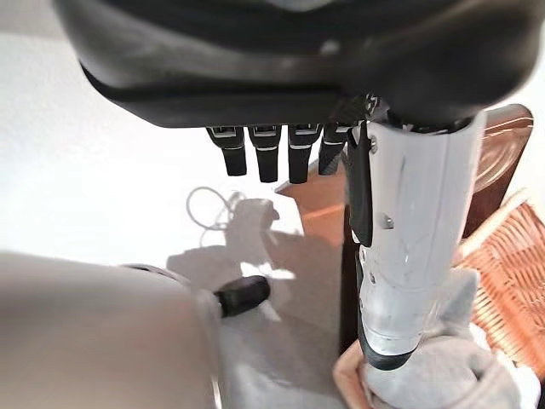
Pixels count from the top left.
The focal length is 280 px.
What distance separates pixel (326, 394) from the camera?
approx. 20.9 in
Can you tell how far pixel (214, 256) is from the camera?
approx. 22.1 in
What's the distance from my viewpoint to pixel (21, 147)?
approx. 22.3 in
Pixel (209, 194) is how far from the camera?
approx. 23.3 in
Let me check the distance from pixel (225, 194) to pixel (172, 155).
approx. 5.6 in
